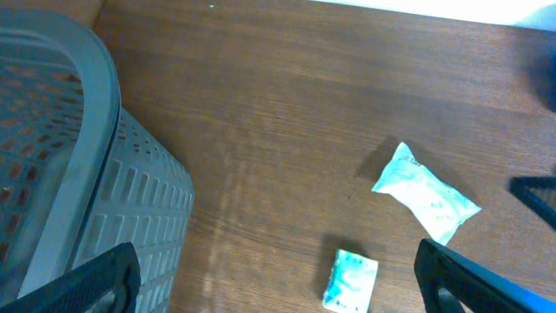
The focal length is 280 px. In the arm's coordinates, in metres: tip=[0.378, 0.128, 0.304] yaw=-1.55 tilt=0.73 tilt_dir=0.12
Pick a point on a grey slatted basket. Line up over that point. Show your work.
Grey slatted basket: at (97, 188)
Where the gripper would land: (296, 241)
Error right in the picture: about -0.102 m
Error up in the picture: about 0.031 m
Picture right, in the arm's axes = (cos(yaw), sin(yaw)) = (cos(-1.55), sin(-1.55)) = (0.021, -1.000)
Picture up, in the arm's axes = (-sin(yaw), cos(yaw)) = (1.000, 0.021)
Move = error right * picture right + error up * picture up = -0.102 * (0.021, -1.000) + 0.031 * (1.000, 0.021) = (0.029, 0.103) m
Target = tip + move = (0.378, 0.128) + (0.029, 0.103) = (0.407, 0.231) m
Length of the move = sqrt(0.029^2 + 0.103^2) = 0.107 m
Lined up before moving (within 0.02 m)? 0.107 >= 0.02, so no
